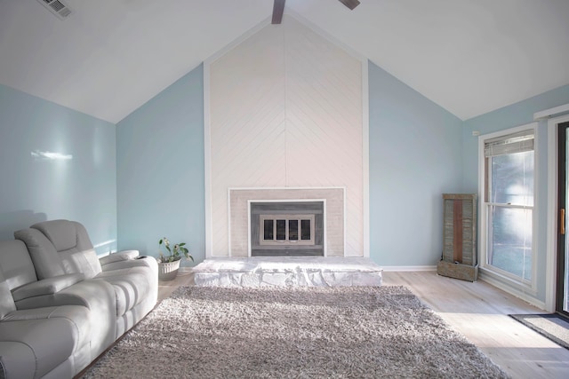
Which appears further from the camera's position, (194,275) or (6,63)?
(194,275)

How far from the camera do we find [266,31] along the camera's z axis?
15.1ft

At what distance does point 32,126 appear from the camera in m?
3.14

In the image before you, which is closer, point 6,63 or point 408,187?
point 6,63

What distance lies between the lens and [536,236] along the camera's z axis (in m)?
3.32

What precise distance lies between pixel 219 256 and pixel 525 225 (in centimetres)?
391

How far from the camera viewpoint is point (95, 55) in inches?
128

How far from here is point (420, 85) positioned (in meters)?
4.40

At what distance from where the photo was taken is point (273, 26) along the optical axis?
181 inches

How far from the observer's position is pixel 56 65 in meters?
3.02

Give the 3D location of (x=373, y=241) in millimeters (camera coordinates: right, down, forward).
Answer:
(1323, 777, 4621)

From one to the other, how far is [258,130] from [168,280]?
2473 millimetres

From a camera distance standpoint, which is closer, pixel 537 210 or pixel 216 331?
pixel 216 331

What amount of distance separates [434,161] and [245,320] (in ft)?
11.4

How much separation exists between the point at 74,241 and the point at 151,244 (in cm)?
163

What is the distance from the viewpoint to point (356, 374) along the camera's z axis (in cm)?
211

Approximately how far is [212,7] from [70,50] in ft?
5.24

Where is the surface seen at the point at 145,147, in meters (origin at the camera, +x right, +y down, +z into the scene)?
(-2.08, -0.62, 4.66)

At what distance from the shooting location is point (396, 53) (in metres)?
4.03

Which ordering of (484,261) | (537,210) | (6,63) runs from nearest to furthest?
(6,63), (537,210), (484,261)

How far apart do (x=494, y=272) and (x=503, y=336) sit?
162 cm

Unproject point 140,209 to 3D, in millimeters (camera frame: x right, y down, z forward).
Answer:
(-2156, 294, 4684)

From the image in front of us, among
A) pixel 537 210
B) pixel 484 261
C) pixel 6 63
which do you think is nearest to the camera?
pixel 6 63
